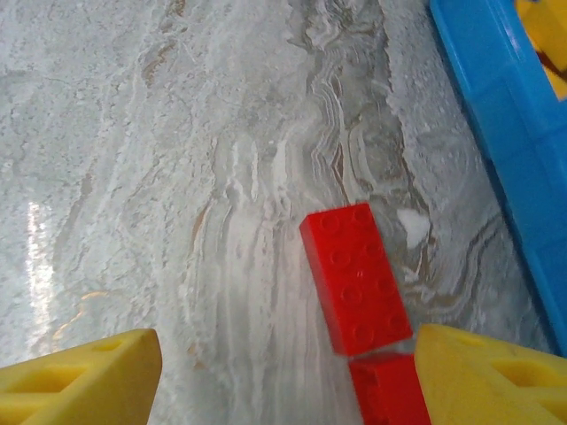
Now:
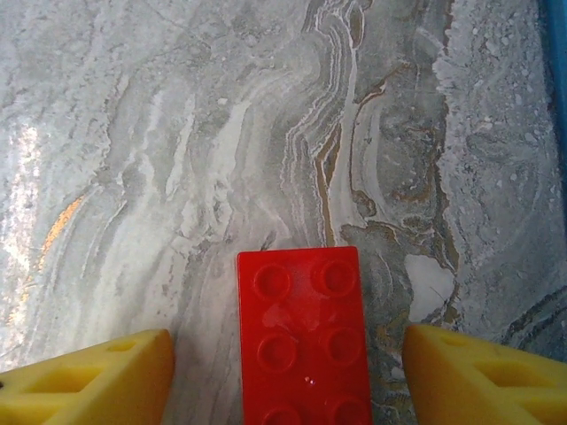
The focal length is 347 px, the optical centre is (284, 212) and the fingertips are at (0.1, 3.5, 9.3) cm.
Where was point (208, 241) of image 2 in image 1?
[281, 220]
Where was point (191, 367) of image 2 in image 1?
[289, 291]
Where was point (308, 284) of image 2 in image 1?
[348, 222]
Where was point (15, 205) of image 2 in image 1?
[172, 218]
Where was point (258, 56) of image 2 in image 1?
[285, 113]
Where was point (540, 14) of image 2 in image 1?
[442, 59]
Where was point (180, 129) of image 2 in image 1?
[251, 161]
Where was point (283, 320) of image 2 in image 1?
[340, 242]
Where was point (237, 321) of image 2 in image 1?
[308, 260]
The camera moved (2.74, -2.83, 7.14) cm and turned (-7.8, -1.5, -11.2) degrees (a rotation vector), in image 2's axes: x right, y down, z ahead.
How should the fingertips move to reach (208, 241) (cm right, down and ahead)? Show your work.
Same point in image 1: (281, 220)
Lens distortion: small
Corrected for the turn = (281, 220) rotated by (7.8, 1.5, 11.2) degrees = (293, 173)
Disparity in x = 293 − 208 = 85 px
Pixels from centre = 293 − 284 = 9 px
Depth = (focal length × move right − pixels from centre × move ahead) / disparity = (347 × 2.74 − 9 × 7.14) / 85 = (950.78 − 64.26) / 85 = 886.52 / 85 = 10.4 cm
Right of the camera = (x − centre x) × depth / focal length = (208 − 284) × 10.4 / 347 = -2.3 cm
Down from the camera = (y − centre y) × depth / focal length = (241 − 212) × 10.4 / 347 = 0.9 cm
From the fingertips = (right, down, depth) − fingertips = (-2.3, 0.9, 10.4) − (0.1, 3.5, 9.3) = (-2.4, -2.6, 1.1) cm
Between the fingers? no
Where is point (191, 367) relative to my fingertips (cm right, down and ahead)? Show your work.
Same point in image 1: (289, 291)
Lens distortion: small
Corrected for the turn = (289, 291) rotated by (7.8, 1.5, 11.2) degrees = (287, 243)
Disparity in y = 243 − 367 = -124 px
Pixels from centre = 243 − 212 = 31 px
Depth = (focal length × move down − pixels from centre × move ahead) / disparity = (347 × (-2.83) − 31 × 7.14) / (-124) = (-982.01 − 221.34) / (-124) = -1203.35 / (-124) = 9.7 cm
Right of the camera = (x − centre x) × depth / focal length = (191 − 284) × 9.7 / 347 = -2.6 cm
Down from the camera = (y − centre y) × depth / focal length = (367 − 212) × 9.7 / 347 = 4.3 cm
From the fingertips = (right, down, depth) − fingertips = (-2.6, 4.3, 9.7) − (0.1, 3.5, 9.3) = (-2.7, 0.8, 0.4) cm
Between the fingers? maybe
